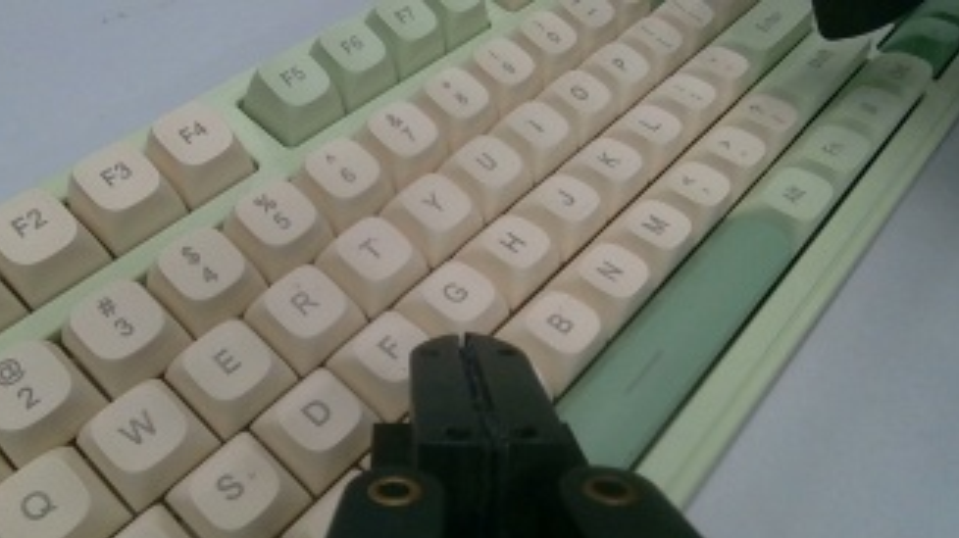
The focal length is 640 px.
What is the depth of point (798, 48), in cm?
18.7
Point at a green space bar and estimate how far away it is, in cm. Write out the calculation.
Position in the image: (625, 398)
Edges: (643, 309), (712, 364)
Span in pixels = sqrt((712 - 643)^2 + (364 - 309)^2) = 88 px
Real span: about 1.8 cm
Distance from the camera = focal length * real span / span in pixels = 640 * 1.8 / 88 = 13.1 cm
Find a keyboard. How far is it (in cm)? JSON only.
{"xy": [595, 180], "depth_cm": 15.1}
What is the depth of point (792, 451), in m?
0.149
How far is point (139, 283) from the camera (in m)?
0.128
